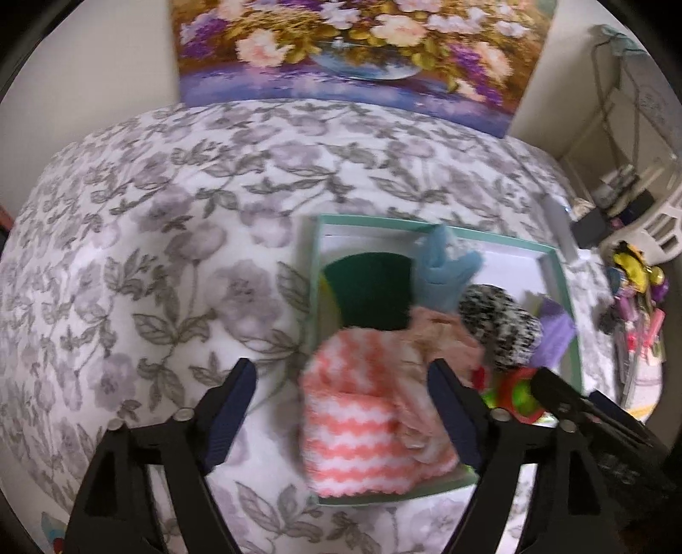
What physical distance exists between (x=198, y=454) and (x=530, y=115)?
658 millimetres

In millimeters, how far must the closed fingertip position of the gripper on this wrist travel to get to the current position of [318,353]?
37

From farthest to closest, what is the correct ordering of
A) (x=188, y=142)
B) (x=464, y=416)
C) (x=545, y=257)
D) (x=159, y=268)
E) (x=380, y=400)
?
(x=188, y=142)
(x=545, y=257)
(x=159, y=268)
(x=380, y=400)
(x=464, y=416)

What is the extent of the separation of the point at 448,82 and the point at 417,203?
0.248 m

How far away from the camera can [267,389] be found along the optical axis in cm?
18.9

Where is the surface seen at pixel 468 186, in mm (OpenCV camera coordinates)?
(166, -137, 289)

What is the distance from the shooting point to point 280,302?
21.5 centimetres

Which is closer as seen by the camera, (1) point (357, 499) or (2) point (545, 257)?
(1) point (357, 499)

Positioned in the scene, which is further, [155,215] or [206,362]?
[155,215]

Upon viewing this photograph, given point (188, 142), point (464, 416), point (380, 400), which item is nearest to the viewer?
point (464, 416)

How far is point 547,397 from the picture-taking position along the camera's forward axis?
9.8 centimetres

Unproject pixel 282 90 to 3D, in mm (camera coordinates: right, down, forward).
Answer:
(-90, -320, 315)

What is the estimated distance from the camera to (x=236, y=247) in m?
0.229

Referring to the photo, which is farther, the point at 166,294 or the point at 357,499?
the point at 166,294

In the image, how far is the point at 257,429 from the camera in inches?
6.96

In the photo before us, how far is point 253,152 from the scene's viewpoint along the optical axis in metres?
0.256

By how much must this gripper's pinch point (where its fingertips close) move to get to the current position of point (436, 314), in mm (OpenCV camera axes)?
(60, -21, 24)

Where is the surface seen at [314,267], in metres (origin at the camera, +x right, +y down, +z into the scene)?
(-0.019, -0.019, 0.196)

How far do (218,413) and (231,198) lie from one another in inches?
9.35

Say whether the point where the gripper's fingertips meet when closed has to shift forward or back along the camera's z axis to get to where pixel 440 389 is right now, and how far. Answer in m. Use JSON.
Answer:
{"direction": "back", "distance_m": 0.037}

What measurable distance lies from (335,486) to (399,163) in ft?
1.064

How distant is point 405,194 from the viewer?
270 mm

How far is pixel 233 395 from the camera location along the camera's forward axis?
79 millimetres

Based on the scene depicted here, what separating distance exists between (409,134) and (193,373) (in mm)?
380

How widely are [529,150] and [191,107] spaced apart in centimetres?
64.7

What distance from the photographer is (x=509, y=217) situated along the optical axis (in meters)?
0.282

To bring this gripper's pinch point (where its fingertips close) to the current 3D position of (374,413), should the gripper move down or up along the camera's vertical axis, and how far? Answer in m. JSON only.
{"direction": "down", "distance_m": 0.033}
